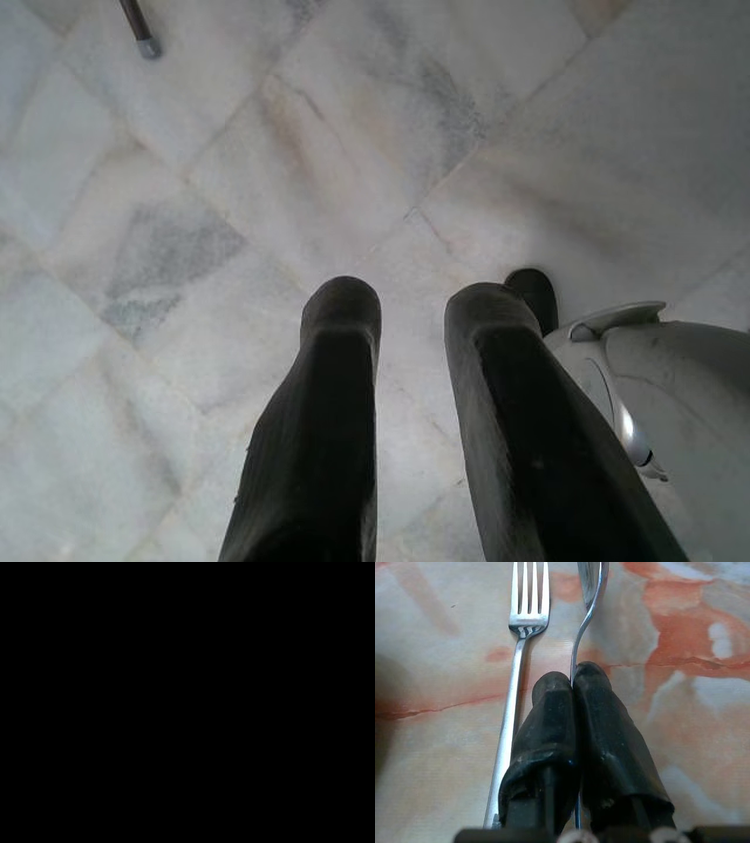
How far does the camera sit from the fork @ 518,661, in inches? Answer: 4.9 inches
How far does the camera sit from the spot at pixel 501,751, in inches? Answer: 4.0 inches
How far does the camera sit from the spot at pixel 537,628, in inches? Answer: 5.3 inches
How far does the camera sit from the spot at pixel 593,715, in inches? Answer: 2.8 inches
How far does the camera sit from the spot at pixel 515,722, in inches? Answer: 4.2 inches
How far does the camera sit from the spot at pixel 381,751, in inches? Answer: 4.3 inches
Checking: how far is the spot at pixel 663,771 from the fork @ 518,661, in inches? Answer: 3.4 inches
